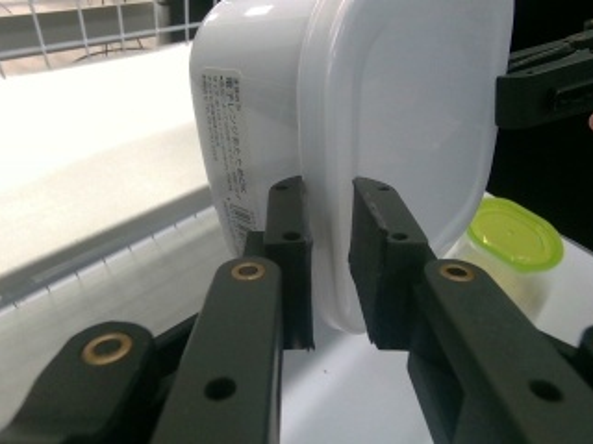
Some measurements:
Estimate the real-world distance between the spot at <586, 41> and the lime-green round lid at <510, 237>.
a. 26.5 centimeters
b. 89.6 centimeters
c. 164.8 centimeters
d. 48.7 centimeters
a. 26.5 centimeters
Could you tell me how far apart the spot at <416, 73> and the spot at <440, 208> really are?
a. 2.7 centimeters
b. 12.1 centimeters
c. 4.5 centimeters
d. 7.3 centimeters
d. 7.3 centimeters
How much larger is the depth of the spot at <586, 41> than that of the spot at <416, 73>?
a. 3.7 centimeters
b. 2.0 centimeters
a. 3.7 centimeters
Pick the farther one: the lime-green round lid at <510, 237> or the spot at <119, 209>.
a. the lime-green round lid at <510, 237>
b. the spot at <119, 209>
a. the lime-green round lid at <510, 237>
